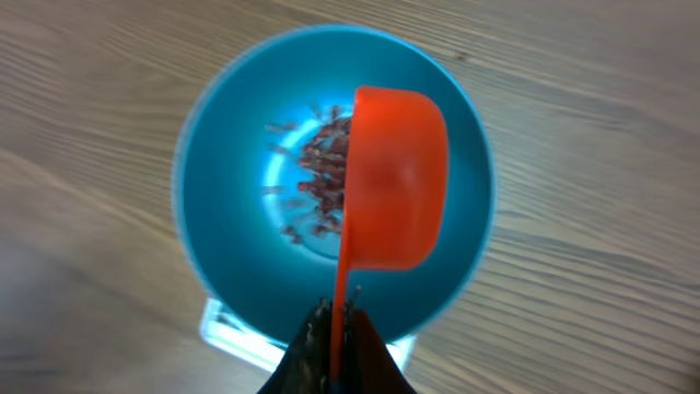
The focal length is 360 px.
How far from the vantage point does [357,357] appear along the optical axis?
0.217 ft

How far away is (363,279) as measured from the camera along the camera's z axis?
232 millimetres

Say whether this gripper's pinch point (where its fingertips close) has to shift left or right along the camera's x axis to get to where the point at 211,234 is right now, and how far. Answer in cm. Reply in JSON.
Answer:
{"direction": "left", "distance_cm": 7.9}

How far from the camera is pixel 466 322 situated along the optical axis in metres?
0.264

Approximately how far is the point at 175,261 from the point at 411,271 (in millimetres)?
205

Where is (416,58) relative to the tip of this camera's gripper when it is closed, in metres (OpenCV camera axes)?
(0.035, -0.103, 0.082)

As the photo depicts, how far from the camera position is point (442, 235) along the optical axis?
0.709 ft

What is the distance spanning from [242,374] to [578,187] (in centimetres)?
29.8

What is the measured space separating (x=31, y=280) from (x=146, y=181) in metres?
0.149

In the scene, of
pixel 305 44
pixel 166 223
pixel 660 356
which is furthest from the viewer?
pixel 166 223

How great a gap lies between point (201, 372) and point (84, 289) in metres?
0.133

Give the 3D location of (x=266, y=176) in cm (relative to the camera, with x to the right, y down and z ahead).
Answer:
(-5.6, -1.3, 24.8)

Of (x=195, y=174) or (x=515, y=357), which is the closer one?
(x=195, y=174)

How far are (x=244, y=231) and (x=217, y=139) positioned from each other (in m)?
0.062

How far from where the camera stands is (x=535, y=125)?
10.27 inches

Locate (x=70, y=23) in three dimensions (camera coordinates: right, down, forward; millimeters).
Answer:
(-259, -161, 329)

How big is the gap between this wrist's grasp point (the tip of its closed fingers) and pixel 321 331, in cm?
2.1

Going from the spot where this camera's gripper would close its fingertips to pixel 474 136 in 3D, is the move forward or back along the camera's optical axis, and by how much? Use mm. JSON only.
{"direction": "forward", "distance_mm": 77}

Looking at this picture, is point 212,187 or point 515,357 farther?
point 515,357

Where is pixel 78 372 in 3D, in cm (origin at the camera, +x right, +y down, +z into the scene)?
(-24.1, 15.9, 31.5)

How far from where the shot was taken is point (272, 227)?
248mm

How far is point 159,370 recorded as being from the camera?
303mm

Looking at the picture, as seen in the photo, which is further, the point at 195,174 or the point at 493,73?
the point at 493,73

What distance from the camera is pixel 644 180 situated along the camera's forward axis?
24.8 cm

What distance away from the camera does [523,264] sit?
259mm

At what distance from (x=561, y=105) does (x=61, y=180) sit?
0.429 meters

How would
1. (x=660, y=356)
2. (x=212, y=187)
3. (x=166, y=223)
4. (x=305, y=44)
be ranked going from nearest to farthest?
(x=305, y=44), (x=212, y=187), (x=660, y=356), (x=166, y=223)
